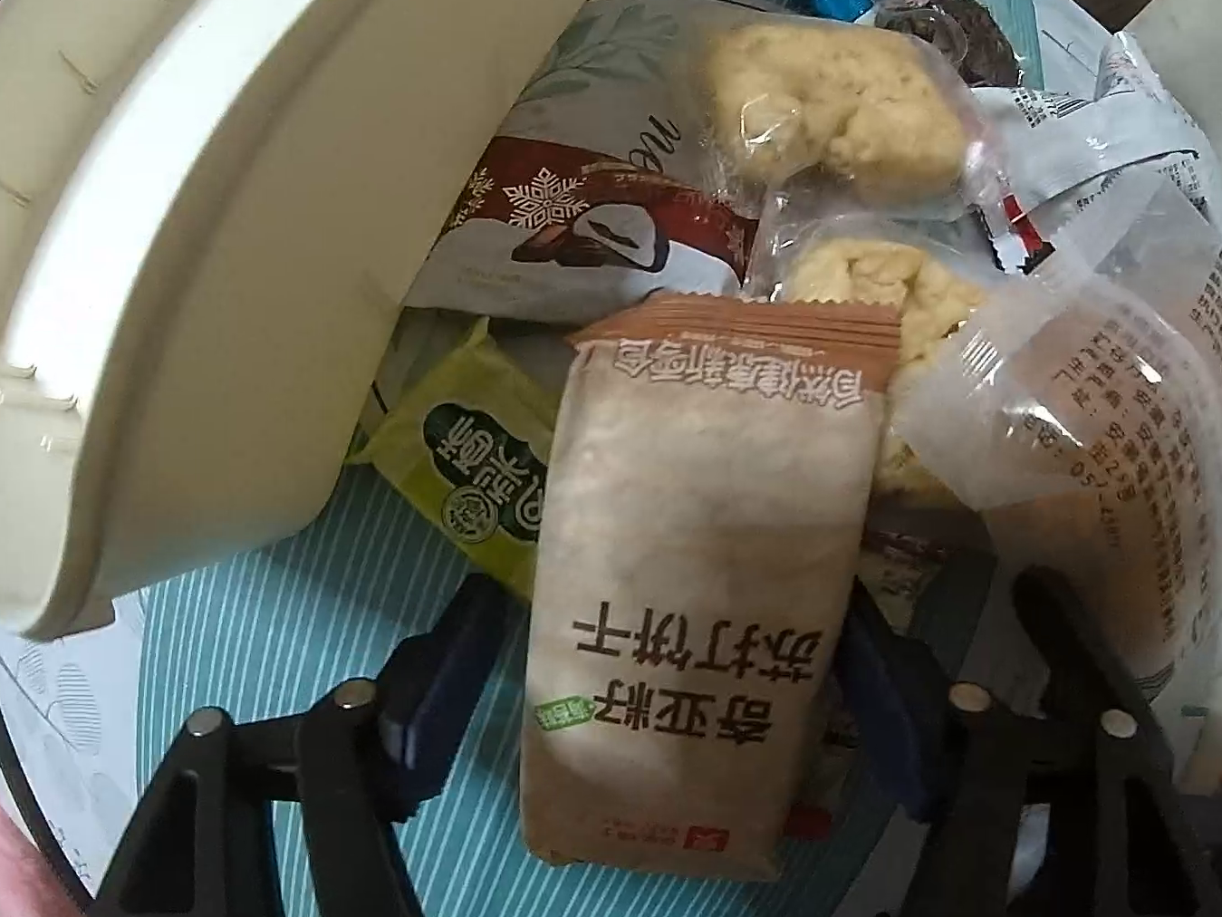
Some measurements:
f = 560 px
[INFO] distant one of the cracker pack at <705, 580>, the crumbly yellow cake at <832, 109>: The crumbly yellow cake
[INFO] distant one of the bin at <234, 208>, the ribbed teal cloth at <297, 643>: The ribbed teal cloth
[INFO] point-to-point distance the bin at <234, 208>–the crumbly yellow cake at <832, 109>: 12.9 cm
